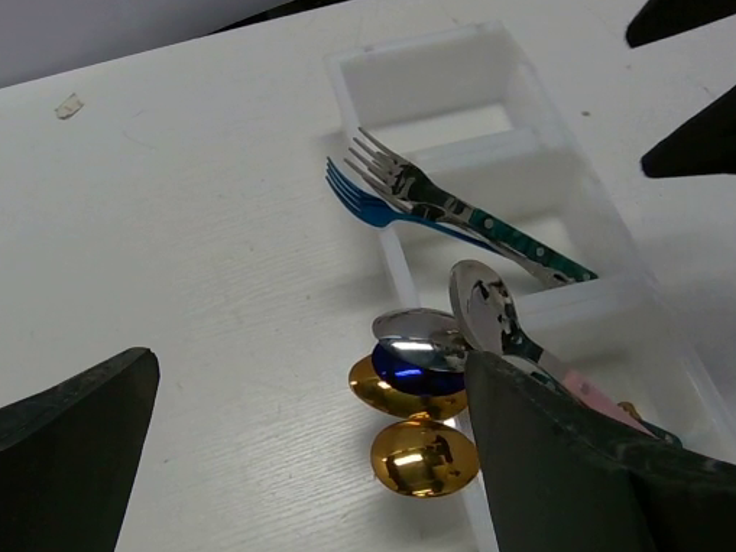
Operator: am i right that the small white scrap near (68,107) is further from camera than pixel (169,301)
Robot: Yep
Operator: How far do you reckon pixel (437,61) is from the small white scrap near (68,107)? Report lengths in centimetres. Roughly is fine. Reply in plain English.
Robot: About 34 centimeters.
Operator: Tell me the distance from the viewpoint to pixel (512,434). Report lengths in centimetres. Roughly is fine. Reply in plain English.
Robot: Close to 11 centimeters.
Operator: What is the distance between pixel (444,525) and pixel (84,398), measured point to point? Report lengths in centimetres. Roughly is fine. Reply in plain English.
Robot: I get 29 centimeters.
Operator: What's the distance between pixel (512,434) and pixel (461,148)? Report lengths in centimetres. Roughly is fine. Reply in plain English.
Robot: That's roughly 30 centimeters.
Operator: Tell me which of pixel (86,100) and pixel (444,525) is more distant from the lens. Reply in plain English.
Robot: It would be pixel (86,100).
